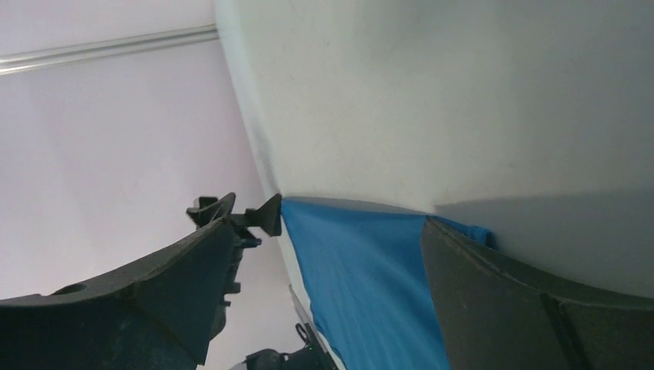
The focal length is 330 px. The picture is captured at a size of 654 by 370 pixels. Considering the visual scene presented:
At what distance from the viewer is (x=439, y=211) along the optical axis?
141 millimetres

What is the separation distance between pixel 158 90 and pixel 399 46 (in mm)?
871

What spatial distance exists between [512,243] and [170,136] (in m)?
0.902

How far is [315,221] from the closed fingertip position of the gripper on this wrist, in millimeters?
216

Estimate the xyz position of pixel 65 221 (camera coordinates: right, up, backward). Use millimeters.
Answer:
(-644, -89, -800)

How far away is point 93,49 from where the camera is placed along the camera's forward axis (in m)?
0.779

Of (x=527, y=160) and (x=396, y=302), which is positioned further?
(x=396, y=302)

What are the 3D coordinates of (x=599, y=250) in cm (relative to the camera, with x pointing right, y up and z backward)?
(6.6, -1.6, -8.1)

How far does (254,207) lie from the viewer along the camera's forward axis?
94.4 centimetres

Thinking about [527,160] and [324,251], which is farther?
[324,251]

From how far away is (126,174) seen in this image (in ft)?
2.740

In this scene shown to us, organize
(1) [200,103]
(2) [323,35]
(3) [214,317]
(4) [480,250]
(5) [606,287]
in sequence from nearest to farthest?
(5) [606,287], (4) [480,250], (3) [214,317], (2) [323,35], (1) [200,103]

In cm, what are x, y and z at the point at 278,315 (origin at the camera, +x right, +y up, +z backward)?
(-15.2, -38.7, -98.5)

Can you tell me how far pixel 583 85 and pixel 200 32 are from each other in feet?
3.084

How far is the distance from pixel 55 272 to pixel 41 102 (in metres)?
0.409

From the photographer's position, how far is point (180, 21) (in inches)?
30.78

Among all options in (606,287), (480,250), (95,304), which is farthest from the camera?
(480,250)

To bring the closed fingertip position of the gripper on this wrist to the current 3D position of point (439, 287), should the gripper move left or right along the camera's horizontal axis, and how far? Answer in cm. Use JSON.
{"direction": "right", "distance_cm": 4.3}

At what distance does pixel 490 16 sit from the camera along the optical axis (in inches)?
3.57

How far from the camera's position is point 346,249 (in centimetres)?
28.1

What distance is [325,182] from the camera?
0.943 feet

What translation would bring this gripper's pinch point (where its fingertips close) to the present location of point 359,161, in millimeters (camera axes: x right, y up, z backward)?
(20, 32, -57)

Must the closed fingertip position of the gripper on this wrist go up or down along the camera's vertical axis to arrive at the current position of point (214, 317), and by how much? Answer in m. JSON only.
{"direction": "down", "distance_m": 0.033}

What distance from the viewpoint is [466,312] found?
0.330 ft

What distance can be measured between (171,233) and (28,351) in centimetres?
91.2

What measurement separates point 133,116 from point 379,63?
862mm

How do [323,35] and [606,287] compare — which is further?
[323,35]
